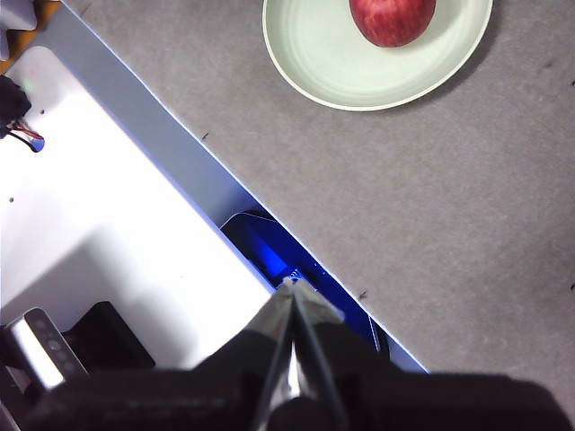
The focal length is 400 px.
* **depth to the plate at pixel (332, 63):** 15.2 inches
* **depth to the point at (290, 171):** 15.1 inches
* **depth to the point at (168, 41):** 17.0 inches
* **depth to the point at (40, 276):** 17.0 inches
